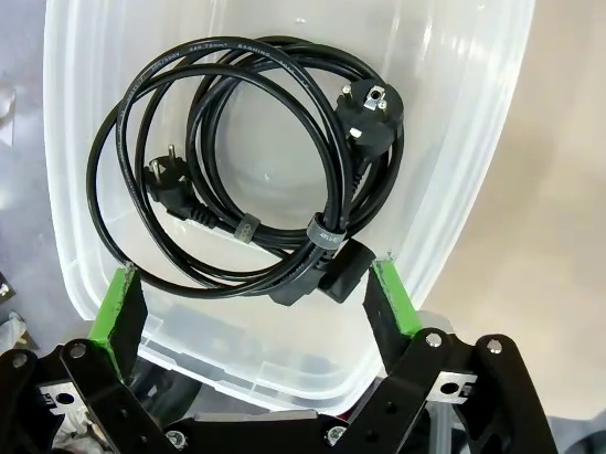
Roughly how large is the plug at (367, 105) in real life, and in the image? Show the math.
Physical size ≈ 3.9 cm
Edge pixels: (356, 82), (389, 147)
Size in the image = √((389 − 356)² + (147 − 82)²) = 73 px
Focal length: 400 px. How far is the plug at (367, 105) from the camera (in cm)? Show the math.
Distance from the camera = focal length × physical size ÷ size in the image = 400 × 3.9 ÷ 73 = 21.4 cm
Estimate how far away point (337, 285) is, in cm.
24.9
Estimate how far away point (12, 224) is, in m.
1.969
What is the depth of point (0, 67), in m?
1.513
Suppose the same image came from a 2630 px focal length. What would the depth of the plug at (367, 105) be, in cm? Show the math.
Distance from the camera = focal length × physical size ÷ size in the image = 2630 × 3.9 ÷ 73 = 140.5 cm
